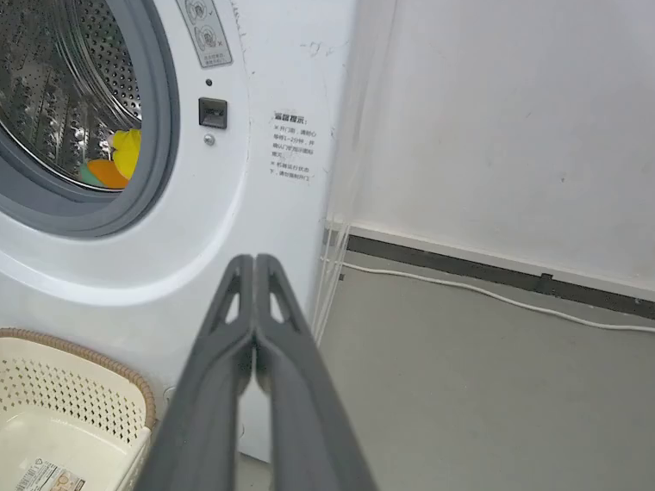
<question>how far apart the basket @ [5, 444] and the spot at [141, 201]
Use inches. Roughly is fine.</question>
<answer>~18 inches</answer>
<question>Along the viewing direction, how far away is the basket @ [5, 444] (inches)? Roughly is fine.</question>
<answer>~20 inches</answer>
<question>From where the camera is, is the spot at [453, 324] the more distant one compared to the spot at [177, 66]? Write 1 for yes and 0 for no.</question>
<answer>1</answer>
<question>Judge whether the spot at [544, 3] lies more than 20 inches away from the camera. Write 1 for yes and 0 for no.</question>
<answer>1</answer>
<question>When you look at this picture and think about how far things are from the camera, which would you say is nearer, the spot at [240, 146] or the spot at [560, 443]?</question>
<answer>the spot at [240, 146]</answer>
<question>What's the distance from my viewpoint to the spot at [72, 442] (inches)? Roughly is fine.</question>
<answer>~21 inches</answer>
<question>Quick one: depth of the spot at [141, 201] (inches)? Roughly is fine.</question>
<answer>~14 inches</answer>
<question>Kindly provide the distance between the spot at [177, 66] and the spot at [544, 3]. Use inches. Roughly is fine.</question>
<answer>~24 inches</answer>
